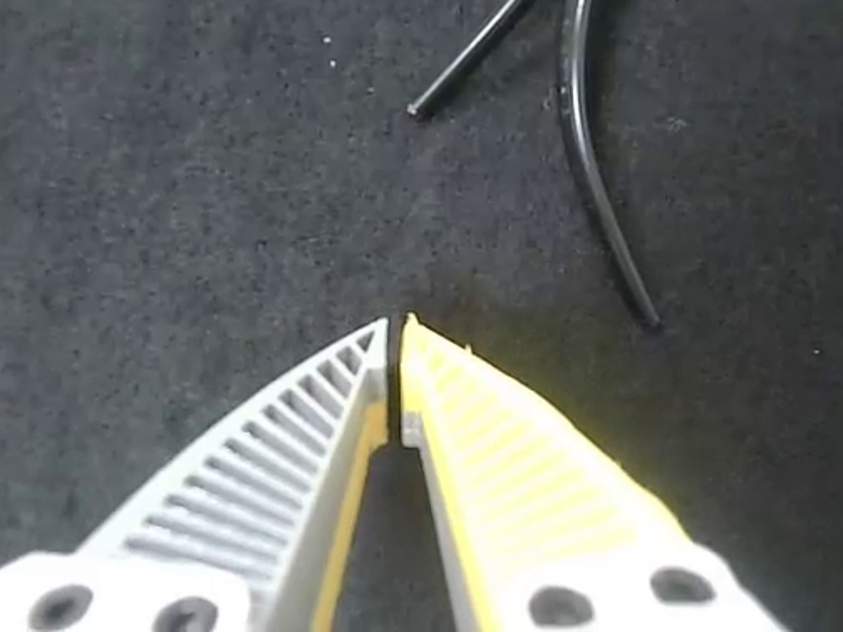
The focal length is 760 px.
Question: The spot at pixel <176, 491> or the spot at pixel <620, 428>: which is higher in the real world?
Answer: the spot at pixel <176, 491>

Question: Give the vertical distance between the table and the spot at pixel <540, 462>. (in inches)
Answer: 1.7 inches

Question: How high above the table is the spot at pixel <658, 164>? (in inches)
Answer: 0.0 inches

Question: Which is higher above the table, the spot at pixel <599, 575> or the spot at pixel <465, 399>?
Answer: the spot at pixel <599, 575>

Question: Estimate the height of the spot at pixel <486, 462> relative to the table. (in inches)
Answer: 1.6 inches

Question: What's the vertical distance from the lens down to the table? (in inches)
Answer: 5.3 inches

